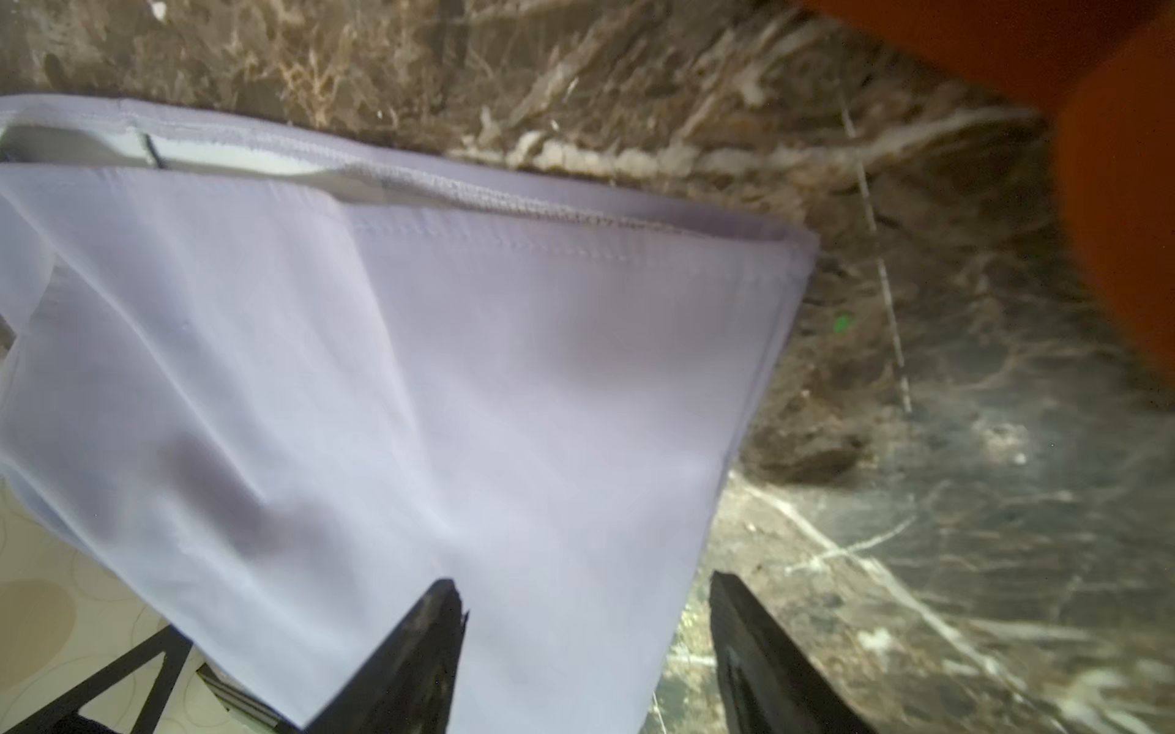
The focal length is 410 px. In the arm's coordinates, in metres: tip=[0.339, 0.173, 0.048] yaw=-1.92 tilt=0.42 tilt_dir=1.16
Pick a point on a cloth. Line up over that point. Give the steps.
Cloth: pixel (365, 370)
Where the gripper would land: (634, 497)
Offset right in the picture ≈ -0.088 m
Offset up in the picture ≈ 0.029 m
Picture right, in the arm's axes = (cos(yaw), sin(yaw)) = (cos(-1.92), sin(-1.92)) = (-0.342, -0.940)
Picture up, in the arm's axes = (-sin(yaw), cos(yaw)) = (0.940, -0.342)
Move = offset right * picture right + offset up * picture up = -0.088 * (-0.342, -0.940) + 0.029 * (0.940, -0.342) = (0.057, 0.073) m
New position = tip + move = (0.339, 0.173) + (0.057, 0.073) = (0.396, 0.246) m
Length of the move = sqrt(0.057^2 + 0.073^2) = 0.093 m
Already lined up (within 0.02 m)? 0.093 >= 0.02, so no
